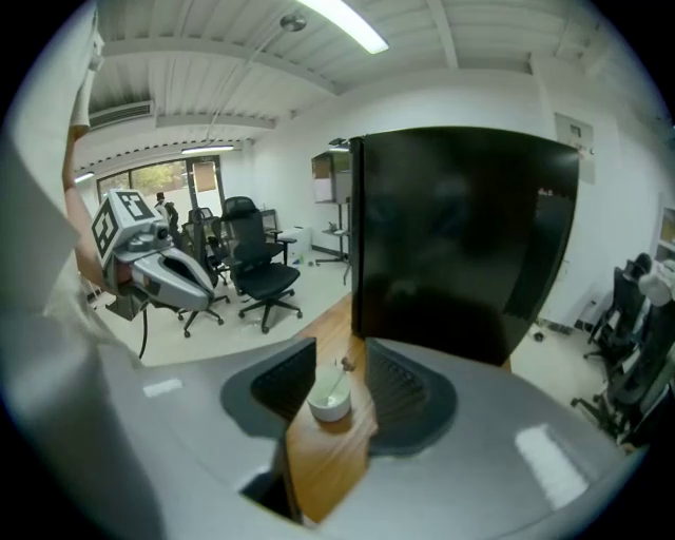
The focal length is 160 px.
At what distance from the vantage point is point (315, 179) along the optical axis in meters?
2.19

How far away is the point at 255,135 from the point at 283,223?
262.1cm

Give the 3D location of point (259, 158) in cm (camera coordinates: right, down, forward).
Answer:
(-217.4, -289.4, 354.2)

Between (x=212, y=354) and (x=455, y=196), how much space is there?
1.79 meters

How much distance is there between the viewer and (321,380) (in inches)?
9.38

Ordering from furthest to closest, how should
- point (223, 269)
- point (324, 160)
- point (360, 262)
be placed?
point (223, 269) → point (324, 160) → point (360, 262)

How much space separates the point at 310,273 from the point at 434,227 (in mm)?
2171

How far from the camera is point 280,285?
125.6 centimetres

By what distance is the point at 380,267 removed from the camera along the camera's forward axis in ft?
1.02

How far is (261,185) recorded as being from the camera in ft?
12.71

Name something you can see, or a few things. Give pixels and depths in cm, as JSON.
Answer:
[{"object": "container", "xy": [328, 398], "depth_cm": 21.0}, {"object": "spoon", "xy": [338, 378], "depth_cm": 24.2}]

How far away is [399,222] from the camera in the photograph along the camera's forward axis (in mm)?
255

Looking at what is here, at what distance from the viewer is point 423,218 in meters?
0.23

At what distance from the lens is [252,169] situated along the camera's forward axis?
12.814ft

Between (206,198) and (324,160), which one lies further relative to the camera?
(206,198)

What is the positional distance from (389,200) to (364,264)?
13.8cm

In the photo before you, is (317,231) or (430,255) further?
(317,231)

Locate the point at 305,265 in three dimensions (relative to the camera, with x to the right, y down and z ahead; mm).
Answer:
(-579, -6, 2577)
